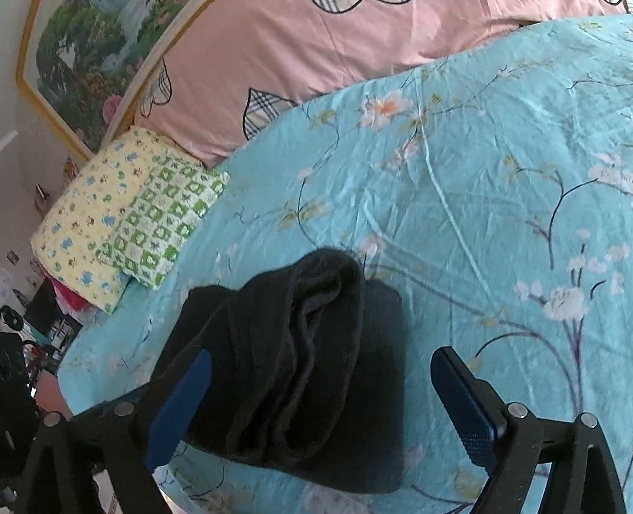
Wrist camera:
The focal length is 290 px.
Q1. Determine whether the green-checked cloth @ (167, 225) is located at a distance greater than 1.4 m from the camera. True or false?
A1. false

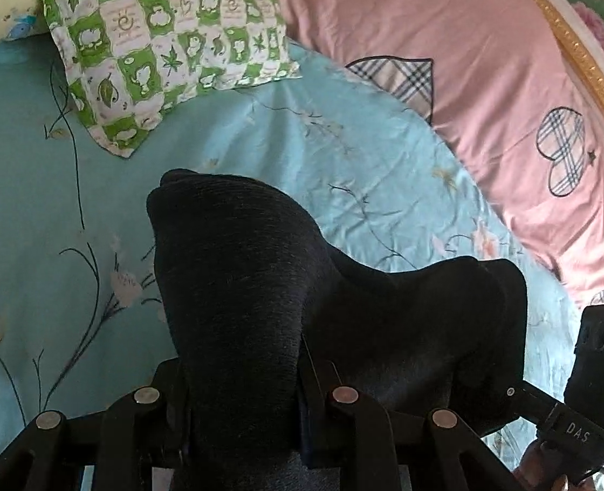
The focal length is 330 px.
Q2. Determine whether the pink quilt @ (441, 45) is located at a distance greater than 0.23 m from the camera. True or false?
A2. true

